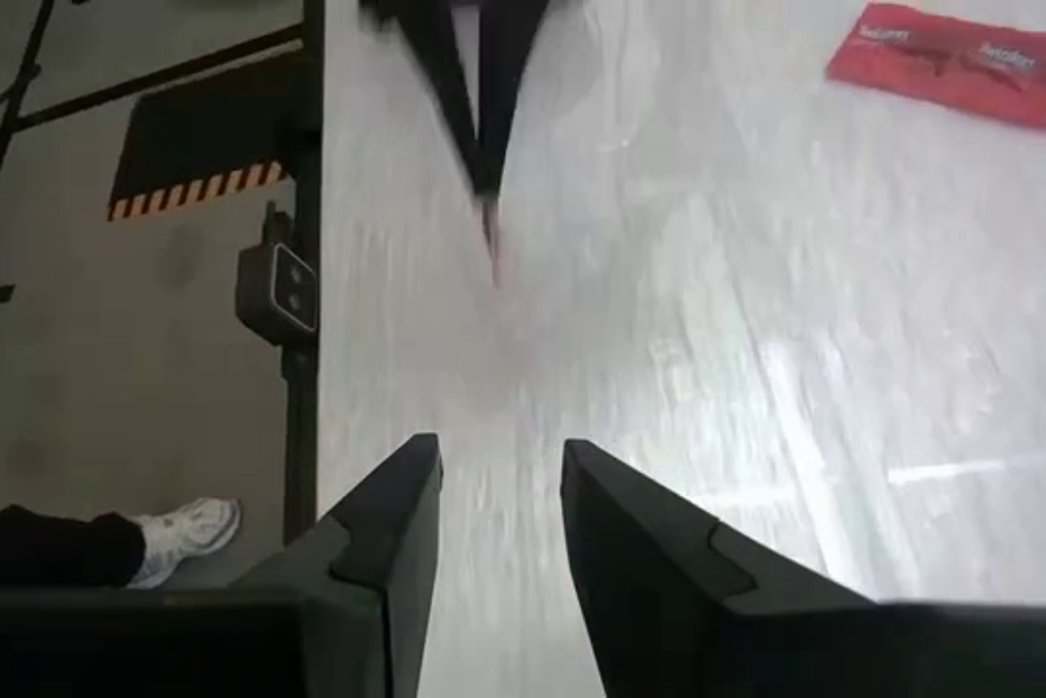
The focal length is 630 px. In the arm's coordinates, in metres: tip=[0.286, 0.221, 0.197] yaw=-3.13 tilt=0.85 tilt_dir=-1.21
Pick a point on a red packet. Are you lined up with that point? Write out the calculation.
Red packet: at (983, 68)
Spot straight below the gripper: (632, 564)
Gap right in the picture ≈ 0.198 m
Gap up in the picture ≈ 0.233 m
Picture right, in the arm's axes = (cos(yaw), sin(yaw)) = (cos(-3.13), sin(-3.13)) = (-1.000, -0.012)
Picture up, in the arm's axes = (-sin(yaw), cos(yaw)) = (0.012, -1.000)
Move = gap right * picture right + gap up * picture up = 0.198 * (-1.000, -0.012) + 0.233 * (0.012, -1.000) = (-0.195, -0.235) m
Goal = tip + move = (0.286, 0.221) + (-0.195, -0.235) = (0.091, -0.014) m
Distance to move = sqrt((-0.195)^2 + (-0.235)^2) = 0.305 m
Lined up (within 0.02 m)? 0.305 >= 0.02, so no
